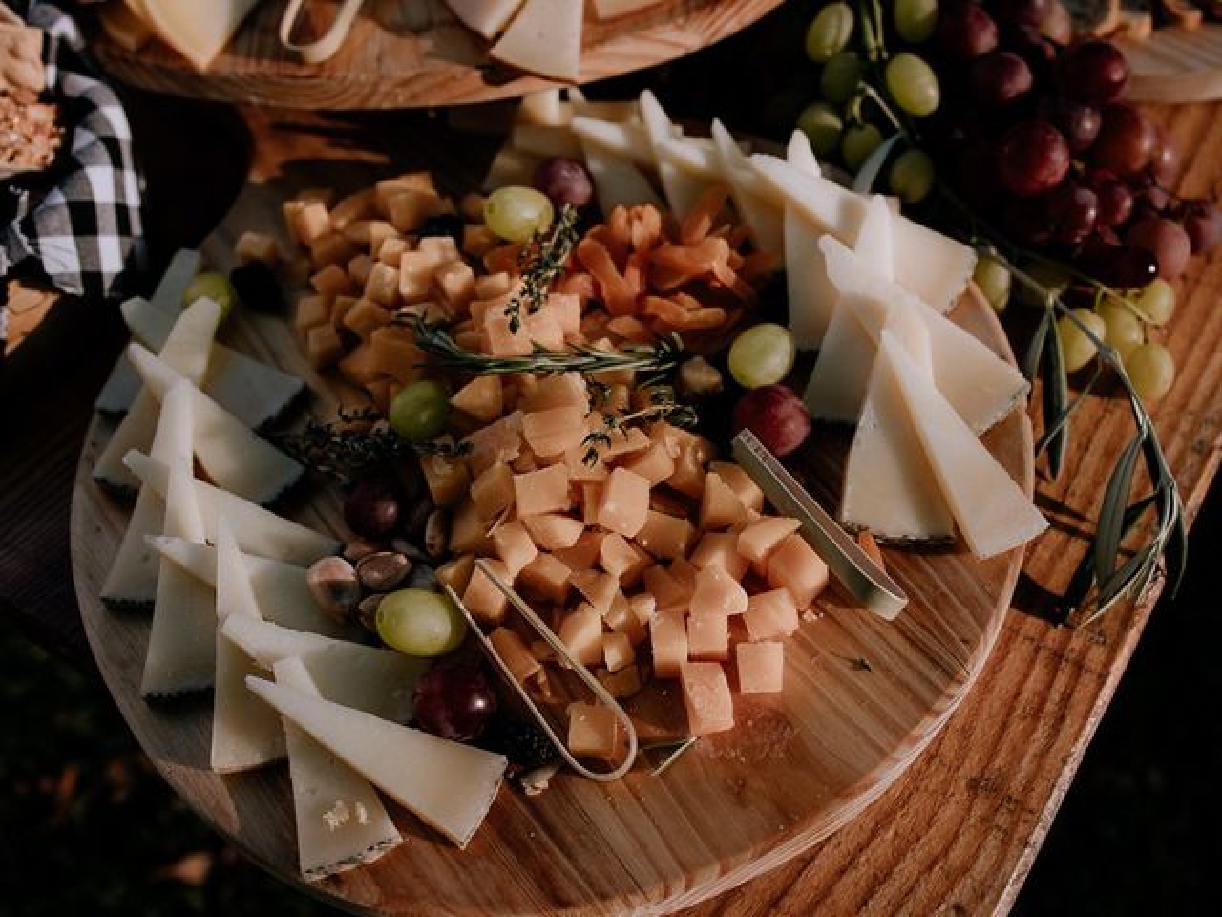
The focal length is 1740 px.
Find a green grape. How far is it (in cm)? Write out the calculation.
Location: (421, 623)
Edges: (379, 614), (464, 633)
Apparent size = √((464 - 379)² + (633 - 614)²) = 87 px
Real size ≈ 2.6 cm
Distance from the camera = focal length × real size / apparent size = 1740 × 2.6 / 87 = 52.0 cm
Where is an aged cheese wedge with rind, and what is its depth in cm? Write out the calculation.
Location: (178, 589)
Edges: (178, 692), (182, 383)
Apparent size = √((182 - 178)² + (692 - 383)²) = 309 px
Real size ≈ 9.3 cm
Distance from the camera = focal length × real size / apparent size = 1740 × 9.3 / 309 = 52.4 cm
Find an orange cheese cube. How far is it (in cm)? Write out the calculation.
Location: (797, 570)
Edges: (781, 541), (814, 598)
Apparent size = √((814 - 781)² + (598 - 541)²) = 66 px
Real size ≈ 1.9 cm
Distance from the camera = focal length × real size / apparent size = 1740 × 1.9 / 66 = 50.1 cm
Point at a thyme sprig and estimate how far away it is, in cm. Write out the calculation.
Location: (543, 264)
Edges: (510, 331), (571, 205)
Apparent size = √((571 - 510)² + (331 - 205)²) = 140 px
Real size ≈ 4.6 cm
Distance from the camera = focal length × real size / apparent size = 1740 × 4.6 / 140 = 57.2 cm
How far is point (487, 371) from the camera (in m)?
0.533
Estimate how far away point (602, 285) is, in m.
0.574
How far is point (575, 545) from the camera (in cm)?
52.2
